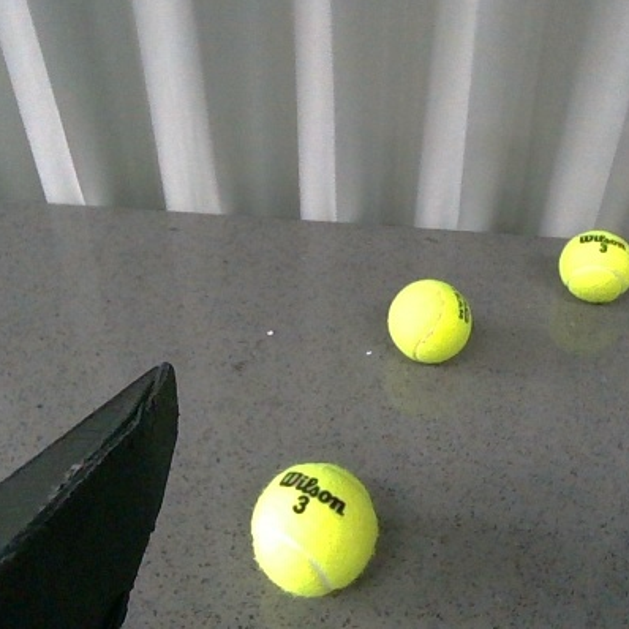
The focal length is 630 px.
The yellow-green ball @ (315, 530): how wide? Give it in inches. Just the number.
2.6
